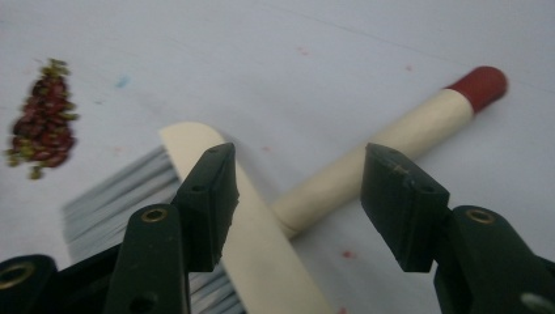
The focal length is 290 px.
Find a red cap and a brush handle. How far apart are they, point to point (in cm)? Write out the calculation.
Red cap: at (482, 85), depth ≈ 15.9 cm
Brush handle: at (444, 114), depth ≈ 15.3 cm
Offset in the image plane ≈ 3.0 cm
Depth offset = 15.9 - 15.3 = 0.6 cm
Straight-line distance = √(offset in the image plane² + depth offset²) = √(3.0² + 0.6²) = 3.1 cm
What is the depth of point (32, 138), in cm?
20.4
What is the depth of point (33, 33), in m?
0.26
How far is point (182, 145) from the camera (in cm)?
18.1
